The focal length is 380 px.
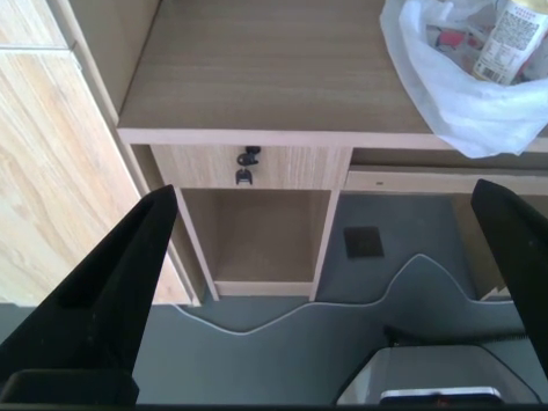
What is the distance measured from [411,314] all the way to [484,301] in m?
0.231

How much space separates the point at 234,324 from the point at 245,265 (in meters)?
0.180

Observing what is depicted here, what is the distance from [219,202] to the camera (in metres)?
1.100

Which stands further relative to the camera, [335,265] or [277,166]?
[335,265]

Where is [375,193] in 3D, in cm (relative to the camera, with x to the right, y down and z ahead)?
(36.0, -4.0, 134.8)

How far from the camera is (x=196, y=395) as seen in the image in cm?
98.6

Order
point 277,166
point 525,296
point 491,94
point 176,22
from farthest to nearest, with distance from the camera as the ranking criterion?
point 176,22, point 277,166, point 491,94, point 525,296

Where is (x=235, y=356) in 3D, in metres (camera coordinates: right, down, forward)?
(-0.104, 0.410, 1.038)

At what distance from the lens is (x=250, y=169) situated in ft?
1.943

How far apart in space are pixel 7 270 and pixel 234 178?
24.49 inches

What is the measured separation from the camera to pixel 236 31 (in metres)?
0.651

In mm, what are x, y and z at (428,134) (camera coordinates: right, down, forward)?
(209, -96, 516)

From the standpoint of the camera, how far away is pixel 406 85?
21.54 inches

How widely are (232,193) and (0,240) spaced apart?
60.2 centimetres

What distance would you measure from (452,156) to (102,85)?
1.722ft

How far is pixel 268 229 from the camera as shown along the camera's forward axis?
1120 millimetres

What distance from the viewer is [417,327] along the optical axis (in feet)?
3.532

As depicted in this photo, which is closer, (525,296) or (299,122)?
(525,296)

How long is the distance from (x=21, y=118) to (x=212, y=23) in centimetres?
33.8

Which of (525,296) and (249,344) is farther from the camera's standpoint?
(249,344)

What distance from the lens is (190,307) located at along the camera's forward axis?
1.118m

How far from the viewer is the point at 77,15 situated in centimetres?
41.4

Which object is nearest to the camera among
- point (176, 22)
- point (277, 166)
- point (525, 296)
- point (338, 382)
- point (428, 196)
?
point (525, 296)
